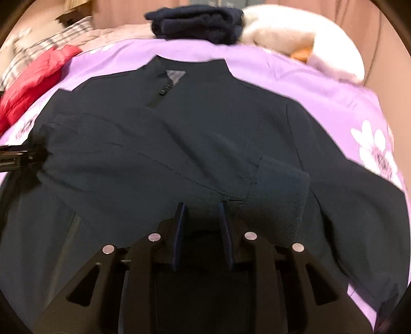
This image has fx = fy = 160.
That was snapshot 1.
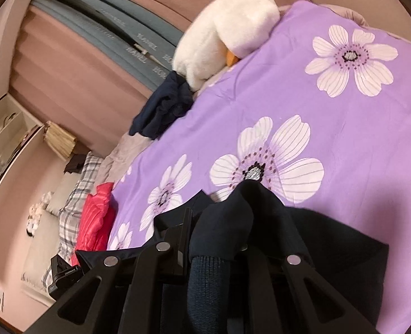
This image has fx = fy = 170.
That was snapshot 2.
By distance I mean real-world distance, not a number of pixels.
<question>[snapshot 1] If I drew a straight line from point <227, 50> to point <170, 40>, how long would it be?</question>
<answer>16.5 centimetres</answer>
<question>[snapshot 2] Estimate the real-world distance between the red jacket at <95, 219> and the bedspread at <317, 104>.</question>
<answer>95.3 centimetres</answer>
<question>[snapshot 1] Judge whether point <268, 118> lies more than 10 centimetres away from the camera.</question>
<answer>Yes</answer>
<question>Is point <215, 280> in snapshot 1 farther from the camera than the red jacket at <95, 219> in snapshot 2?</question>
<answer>No</answer>
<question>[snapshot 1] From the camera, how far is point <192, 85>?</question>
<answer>24.3 centimetres</answer>
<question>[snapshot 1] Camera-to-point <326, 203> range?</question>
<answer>13.1 centimetres</answer>
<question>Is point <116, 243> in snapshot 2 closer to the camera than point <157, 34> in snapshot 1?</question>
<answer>No</answer>
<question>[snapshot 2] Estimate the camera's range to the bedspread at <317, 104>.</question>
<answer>23.8 centimetres</answer>
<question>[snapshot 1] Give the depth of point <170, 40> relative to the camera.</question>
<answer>33.6 centimetres</answer>
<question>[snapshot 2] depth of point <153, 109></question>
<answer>54.7 centimetres</answer>
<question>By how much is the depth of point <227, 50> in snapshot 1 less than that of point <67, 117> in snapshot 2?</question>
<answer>94.6 centimetres</answer>
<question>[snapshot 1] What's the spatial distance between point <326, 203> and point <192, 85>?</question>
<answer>25.9 centimetres</answer>
